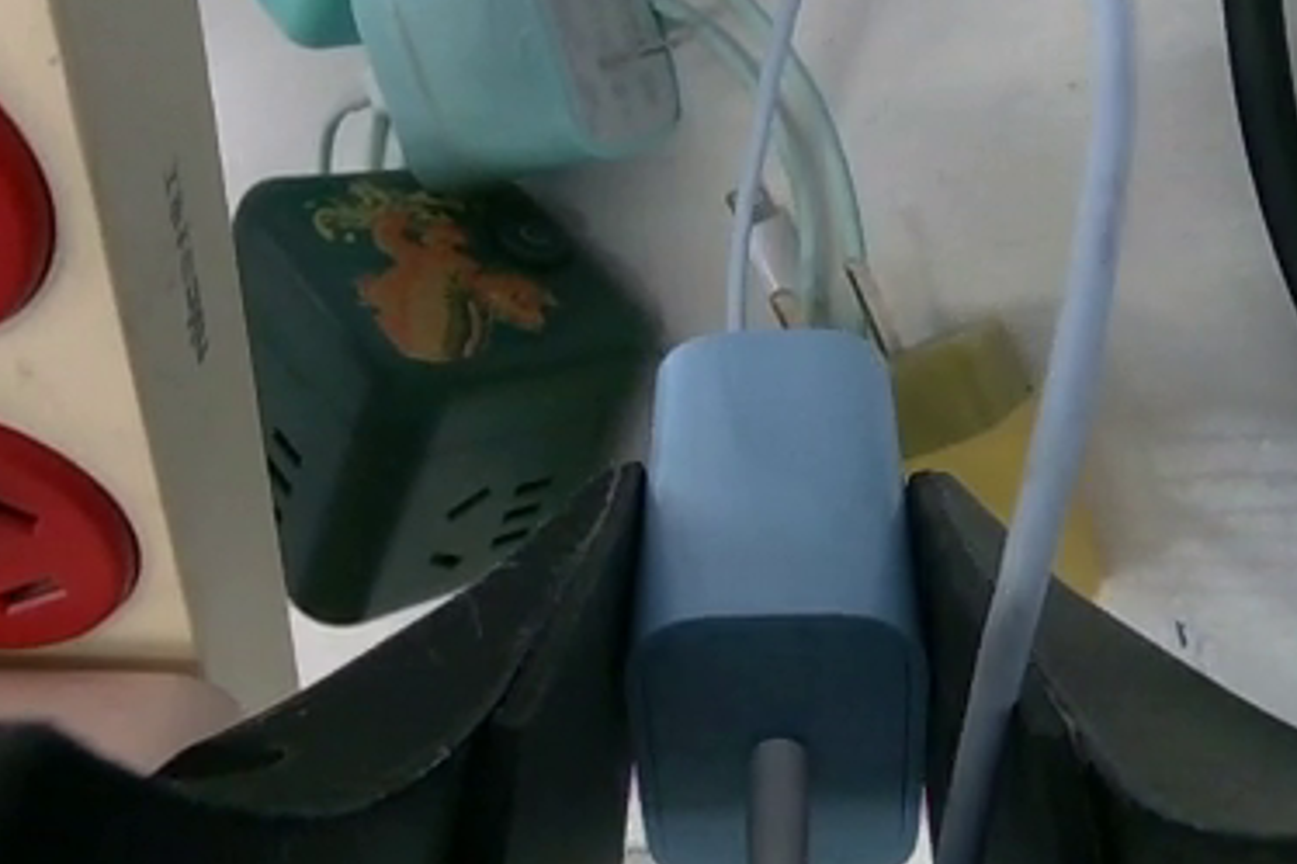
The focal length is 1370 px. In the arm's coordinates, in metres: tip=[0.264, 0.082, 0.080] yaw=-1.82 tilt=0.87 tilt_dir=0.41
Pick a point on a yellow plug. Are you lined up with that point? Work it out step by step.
Yellow plug: at (962, 386)
Spot straight below the gripper: (1045, 373)
Gap right in the image ≈ -0.008 m
Gap up in the image ≈ -0.001 m
Image right, in the arm's axes = (cos(yaw), sin(yaw)) = (cos(-1.82), sin(-1.82)) = (-0.247, -0.969)
Image up, in the arm's axes = (-sin(yaw), cos(yaw)) = (0.969, -0.247)
Move = gap right × image right + gap up × image up = -0.008 × (-0.247, -0.969) + (-0.001) × (0.969, -0.247) = (0.001, 0.008) m
Goal = tip + move = (0.264, 0.082) + (0.001, 0.008) = (0.265, 0.090) m
Length of the move = √(0.001² + 0.008²) = 0.008 m
Lined up (within 0.02 m)? 0.008 < 0.02, so yes
